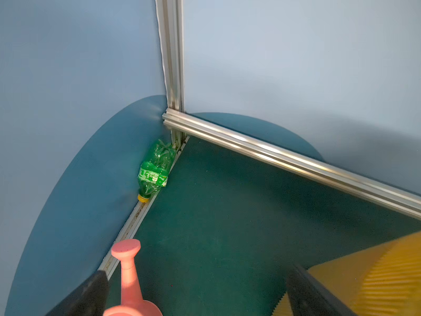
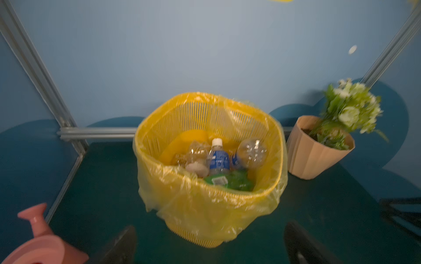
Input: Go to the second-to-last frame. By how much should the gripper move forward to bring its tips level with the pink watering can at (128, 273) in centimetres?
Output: 11.1
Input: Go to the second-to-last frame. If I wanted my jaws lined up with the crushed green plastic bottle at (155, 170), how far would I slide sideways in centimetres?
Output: left 8.5
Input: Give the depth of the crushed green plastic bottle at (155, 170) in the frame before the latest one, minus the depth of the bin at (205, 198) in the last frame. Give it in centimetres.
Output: 22.8
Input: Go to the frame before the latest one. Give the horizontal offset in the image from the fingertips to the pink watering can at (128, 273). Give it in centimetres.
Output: left 9.4
